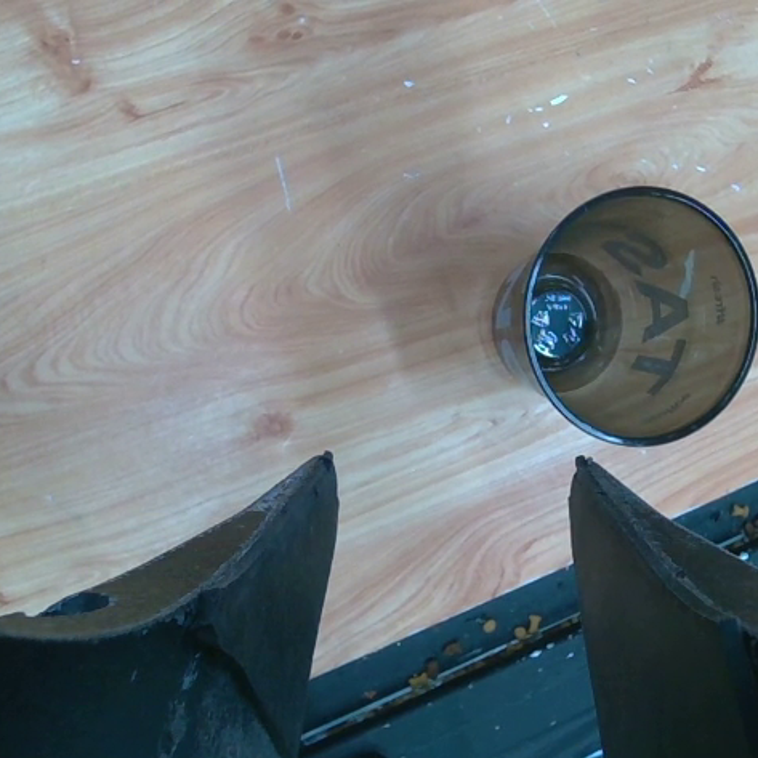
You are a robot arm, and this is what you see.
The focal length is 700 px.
> Along the approach vector, what's the offset from the TCP to the cup at pixel (628, 305), in centimeters? Tell me briefly.
The cup at pixel (628, 305) is 14.7 centimeters ahead.
> How far must the arm move sideways so the gripper is aligned with the cup at pixel (628, 305), in centimeters? Tell me briefly.
It's 7.7 centimeters right.
